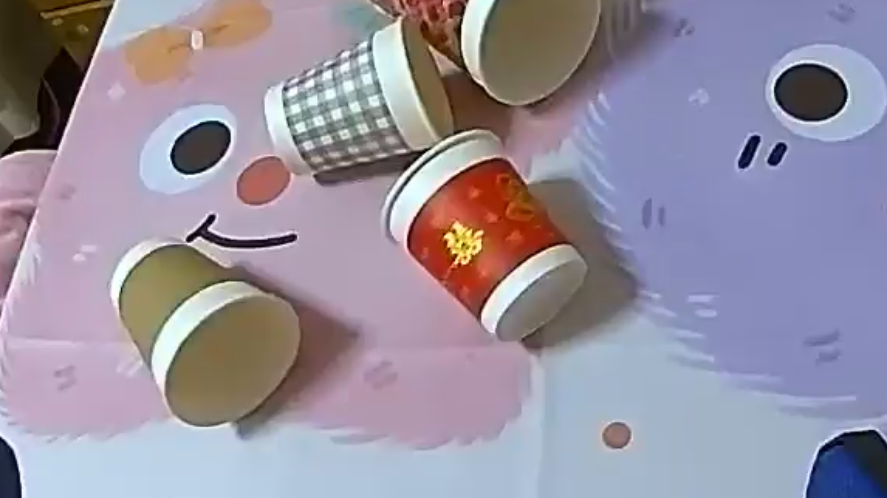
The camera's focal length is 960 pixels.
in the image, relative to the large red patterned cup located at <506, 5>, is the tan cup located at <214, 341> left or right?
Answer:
left
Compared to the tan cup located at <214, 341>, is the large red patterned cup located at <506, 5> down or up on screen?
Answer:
up
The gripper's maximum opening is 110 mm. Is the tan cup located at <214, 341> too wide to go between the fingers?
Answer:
no
